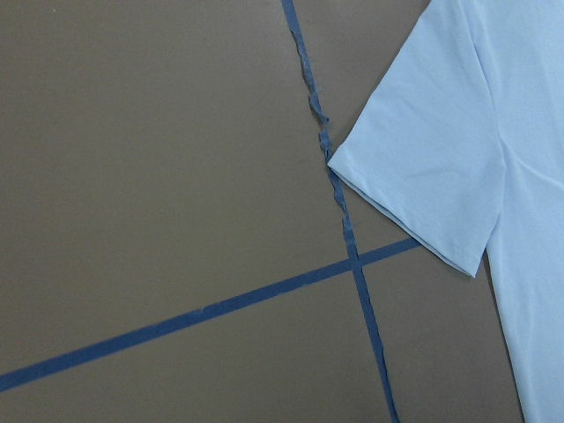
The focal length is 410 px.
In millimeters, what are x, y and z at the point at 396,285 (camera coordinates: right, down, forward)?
(100, 63, 360)

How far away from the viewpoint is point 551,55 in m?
0.456

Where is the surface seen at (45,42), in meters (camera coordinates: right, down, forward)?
(-0.165, -0.120, 0.285)

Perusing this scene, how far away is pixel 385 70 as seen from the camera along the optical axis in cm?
37.9

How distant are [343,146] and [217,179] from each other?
112 mm

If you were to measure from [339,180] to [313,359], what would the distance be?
14.9 centimetres

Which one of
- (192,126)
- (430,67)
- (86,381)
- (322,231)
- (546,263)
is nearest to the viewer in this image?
(86,381)

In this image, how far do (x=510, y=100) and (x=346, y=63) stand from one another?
0.193 m

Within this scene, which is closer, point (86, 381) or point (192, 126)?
point (86, 381)

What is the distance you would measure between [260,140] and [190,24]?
0.105m

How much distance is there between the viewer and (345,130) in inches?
14.12

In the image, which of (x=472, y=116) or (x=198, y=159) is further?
(x=472, y=116)

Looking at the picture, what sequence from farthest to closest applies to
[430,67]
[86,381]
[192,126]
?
[430,67], [192,126], [86,381]

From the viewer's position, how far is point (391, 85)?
0.379m

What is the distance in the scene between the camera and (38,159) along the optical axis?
10.88 inches

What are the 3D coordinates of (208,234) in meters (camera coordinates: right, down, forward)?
(-0.056, 0.016, 0.310)

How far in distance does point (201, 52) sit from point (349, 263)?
20.9 centimetres

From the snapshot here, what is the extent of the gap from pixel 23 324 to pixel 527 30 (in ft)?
1.793

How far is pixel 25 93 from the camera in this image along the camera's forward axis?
10.92 inches

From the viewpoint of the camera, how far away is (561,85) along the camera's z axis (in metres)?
0.457

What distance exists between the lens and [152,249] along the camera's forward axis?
0.969 ft

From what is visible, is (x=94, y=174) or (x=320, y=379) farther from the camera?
(x=320, y=379)

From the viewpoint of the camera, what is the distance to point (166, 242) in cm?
29.9
